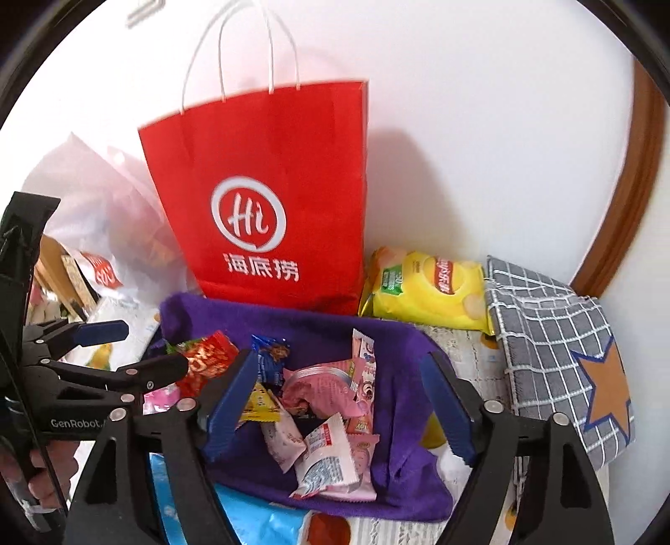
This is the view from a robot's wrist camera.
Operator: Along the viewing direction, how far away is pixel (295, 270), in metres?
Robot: Roughly 0.269 metres.
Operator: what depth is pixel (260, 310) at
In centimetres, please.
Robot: It's about 30.4 centimetres away.
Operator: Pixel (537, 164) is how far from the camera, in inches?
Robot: Looks like 10.1 inches.
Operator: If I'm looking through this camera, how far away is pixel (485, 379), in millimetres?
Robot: Somewhere near 267 millimetres.
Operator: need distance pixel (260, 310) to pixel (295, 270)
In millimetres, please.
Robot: It's about 78 millimetres.
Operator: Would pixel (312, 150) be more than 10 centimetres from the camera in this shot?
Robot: Yes
